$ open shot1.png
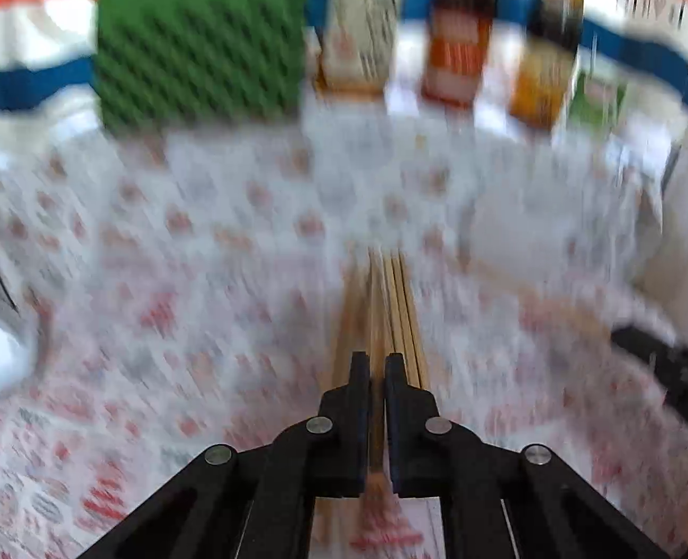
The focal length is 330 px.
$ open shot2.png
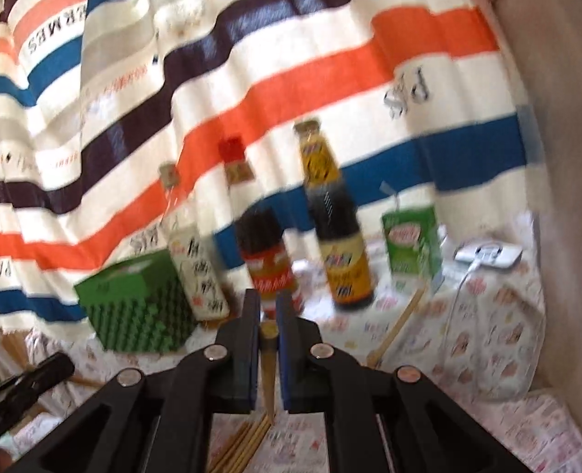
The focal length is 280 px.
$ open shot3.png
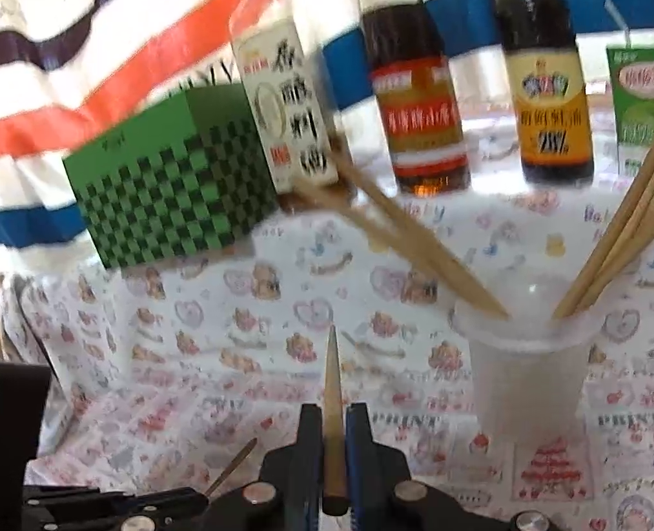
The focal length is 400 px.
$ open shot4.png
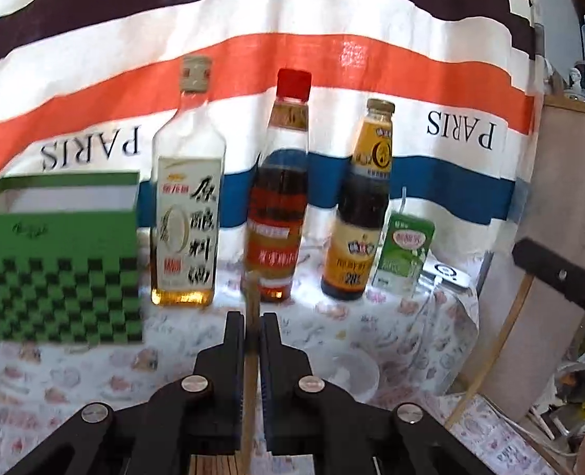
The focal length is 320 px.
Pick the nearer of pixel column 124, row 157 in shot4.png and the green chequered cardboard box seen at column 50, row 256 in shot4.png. green chequered cardboard box seen at column 50, row 256 in shot4.png
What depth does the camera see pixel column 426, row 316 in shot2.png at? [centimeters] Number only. 32.1
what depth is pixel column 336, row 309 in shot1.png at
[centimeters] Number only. 27.5
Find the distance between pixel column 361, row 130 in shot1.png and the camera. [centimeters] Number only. 25.5
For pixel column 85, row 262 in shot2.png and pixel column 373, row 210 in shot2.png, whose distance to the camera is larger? pixel column 85, row 262 in shot2.png
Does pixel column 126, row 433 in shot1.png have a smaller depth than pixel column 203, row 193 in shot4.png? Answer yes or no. Yes.
